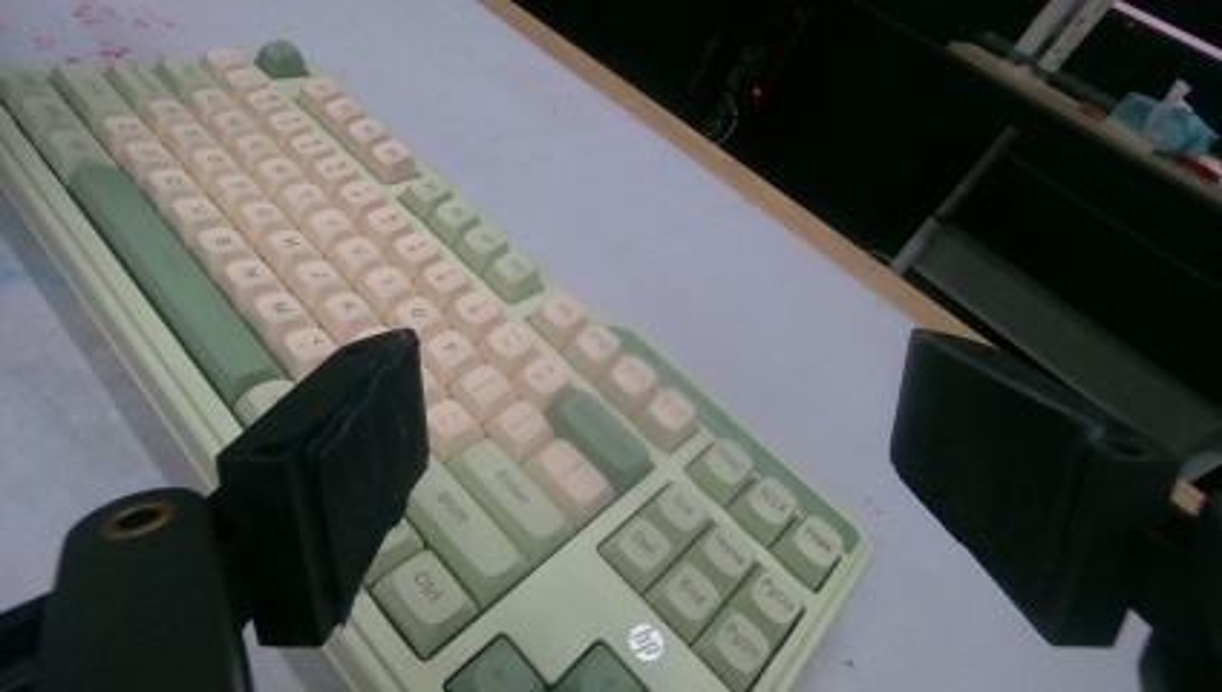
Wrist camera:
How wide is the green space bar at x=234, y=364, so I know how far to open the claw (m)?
0.017 meters
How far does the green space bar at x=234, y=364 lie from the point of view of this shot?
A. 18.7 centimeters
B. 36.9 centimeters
A
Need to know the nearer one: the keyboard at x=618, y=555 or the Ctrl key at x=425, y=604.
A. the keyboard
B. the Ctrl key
B
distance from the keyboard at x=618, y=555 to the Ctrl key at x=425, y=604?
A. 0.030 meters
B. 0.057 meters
B
